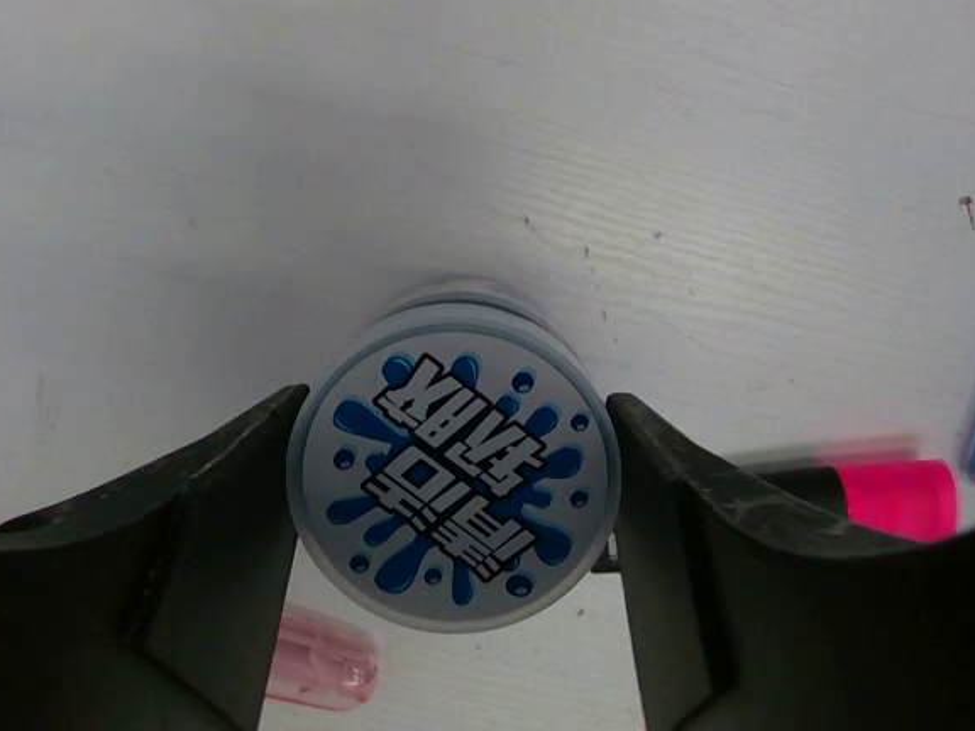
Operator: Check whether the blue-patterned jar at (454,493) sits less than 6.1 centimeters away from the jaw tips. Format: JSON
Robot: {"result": true}
